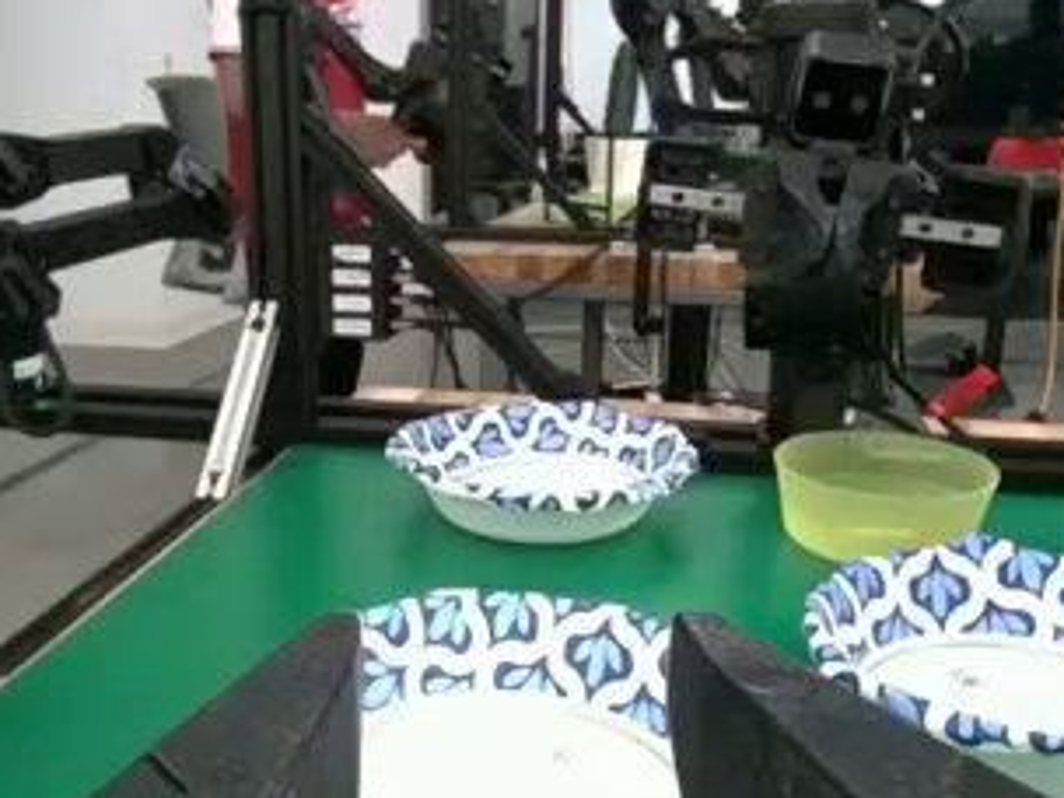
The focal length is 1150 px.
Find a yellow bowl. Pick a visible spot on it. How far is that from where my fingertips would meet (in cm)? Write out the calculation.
Where the fingertips would meet: pixel (551, 681), depth ≈ 10.9 cm
Yellow bowl: pixel (887, 491), depth ≈ 67.6 cm
Forward = object depth − fingertip depth = 67.6 − 10.9 = 56.7 cm
Right of the fingertips ≈ 25.5 cm
Down from the fingertips ≈ -1.5 cm
Distance = √(forward² + right² + down²) = √(56.7² + 25.5² + (-1.5)²) = 62.2 cm
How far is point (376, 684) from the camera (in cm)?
46.2
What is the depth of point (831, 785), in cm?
7.5
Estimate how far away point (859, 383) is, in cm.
75.0
